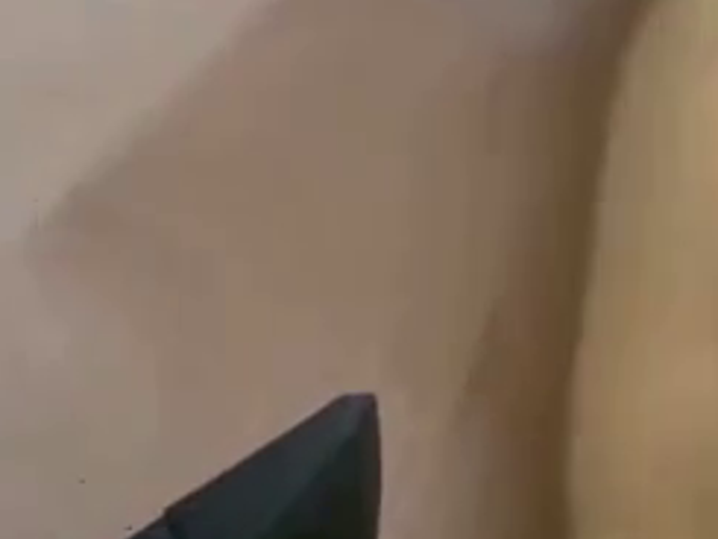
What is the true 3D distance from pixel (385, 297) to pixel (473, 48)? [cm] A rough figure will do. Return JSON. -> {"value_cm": 8}
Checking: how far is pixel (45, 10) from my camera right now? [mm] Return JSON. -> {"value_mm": 171}
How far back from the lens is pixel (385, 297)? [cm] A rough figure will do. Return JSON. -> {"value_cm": 16}
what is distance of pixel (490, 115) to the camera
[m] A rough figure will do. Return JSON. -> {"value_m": 0.20}
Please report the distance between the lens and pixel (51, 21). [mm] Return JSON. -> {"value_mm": 169}
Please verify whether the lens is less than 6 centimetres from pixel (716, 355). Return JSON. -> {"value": false}
